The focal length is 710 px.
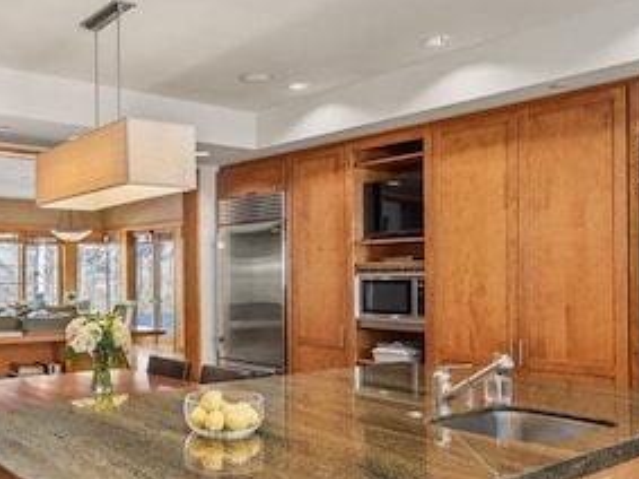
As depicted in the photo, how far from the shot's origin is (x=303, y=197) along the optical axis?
562 centimetres

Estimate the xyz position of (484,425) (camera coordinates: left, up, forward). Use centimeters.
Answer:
(-54, -63, 248)

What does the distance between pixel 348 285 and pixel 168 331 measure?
18.3 ft

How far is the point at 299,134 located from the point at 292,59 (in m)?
1.01

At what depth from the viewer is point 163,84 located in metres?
4.67

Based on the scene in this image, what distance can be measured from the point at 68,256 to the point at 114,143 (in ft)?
30.4

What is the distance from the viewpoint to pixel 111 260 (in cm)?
1141

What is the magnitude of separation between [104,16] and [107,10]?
8 centimetres

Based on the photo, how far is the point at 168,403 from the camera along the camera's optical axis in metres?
2.40

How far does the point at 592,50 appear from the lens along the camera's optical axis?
3850 mm

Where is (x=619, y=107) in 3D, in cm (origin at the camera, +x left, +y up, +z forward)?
(-152, 68, 406)

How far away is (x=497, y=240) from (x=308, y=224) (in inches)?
62.0

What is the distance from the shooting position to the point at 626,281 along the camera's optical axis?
4.00 m

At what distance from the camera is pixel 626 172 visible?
4018 millimetres

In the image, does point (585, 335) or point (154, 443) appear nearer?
point (154, 443)

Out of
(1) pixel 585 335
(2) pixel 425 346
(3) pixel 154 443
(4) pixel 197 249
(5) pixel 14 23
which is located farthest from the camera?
(4) pixel 197 249

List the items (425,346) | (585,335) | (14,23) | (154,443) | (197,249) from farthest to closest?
1. (197,249)
2. (425,346)
3. (585,335)
4. (14,23)
5. (154,443)

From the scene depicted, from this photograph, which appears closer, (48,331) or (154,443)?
(154,443)

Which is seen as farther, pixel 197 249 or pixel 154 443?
pixel 197 249

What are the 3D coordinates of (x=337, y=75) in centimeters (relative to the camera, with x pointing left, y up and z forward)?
(-9, 105, 472)

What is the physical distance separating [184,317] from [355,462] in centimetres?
485

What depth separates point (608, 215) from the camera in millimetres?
4077

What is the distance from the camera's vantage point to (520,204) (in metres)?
4.40
